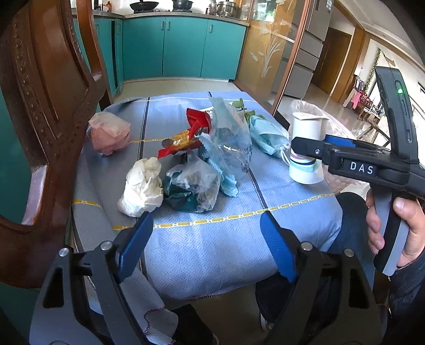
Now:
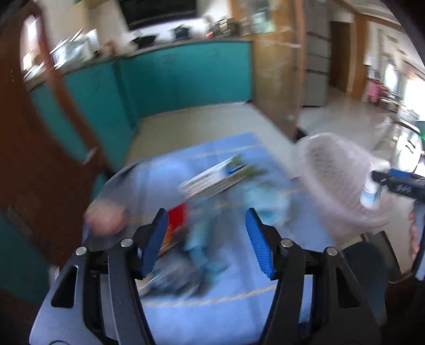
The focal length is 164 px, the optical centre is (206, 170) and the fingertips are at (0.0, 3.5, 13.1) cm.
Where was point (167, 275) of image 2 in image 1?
[188, 176]
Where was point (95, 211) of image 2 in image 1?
[101, 120]
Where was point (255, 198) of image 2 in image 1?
[261, 128]
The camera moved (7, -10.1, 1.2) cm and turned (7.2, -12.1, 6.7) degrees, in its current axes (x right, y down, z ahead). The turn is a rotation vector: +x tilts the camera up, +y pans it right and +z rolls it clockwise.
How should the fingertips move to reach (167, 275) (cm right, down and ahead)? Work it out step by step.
Same point in image 1: (188, 176)
Lens distortion: too large to triangulate
Depth by eye: about 16.4 cm
Right of the camera: about -4.7 cm
Down from the camera: about 12.7 cm
From the fingertips = (right, down, depth) - fingertips = (-4.7, 12.7, 16.4) - (0.0, 3.5, 13.1) = (-4.7, 9.2, 3.3) cm
If I closed now, would that point be between the fingertips? no
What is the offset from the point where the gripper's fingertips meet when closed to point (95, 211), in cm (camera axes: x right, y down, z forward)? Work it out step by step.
Same point in image 1: (101, 120)
Lens distortion: too large to triangulate
Depth by eye: about 22.2 cm
Right of the camera: about -18.6 cm
Down from the camera: about 6.9 cm
From the fingertips = (right, down, depth) - fingertips = (-18.6, 6.9, 22.2) - (0.0, 3.5, 13.1) = (-18.6, 3.4, 9.1) cm
If I closed now, would that point be between the fingertips? no
